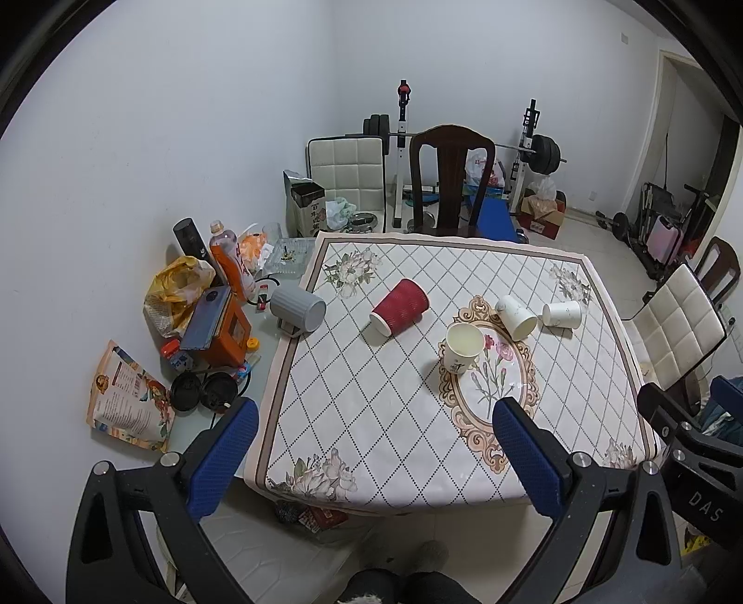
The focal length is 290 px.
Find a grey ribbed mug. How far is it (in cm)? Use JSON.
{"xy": [300, 311], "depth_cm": 58.0}
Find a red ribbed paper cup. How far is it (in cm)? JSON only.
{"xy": [403, 307], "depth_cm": 58.8}
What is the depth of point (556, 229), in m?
2.00
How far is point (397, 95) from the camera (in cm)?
181.4
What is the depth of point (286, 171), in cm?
113.2
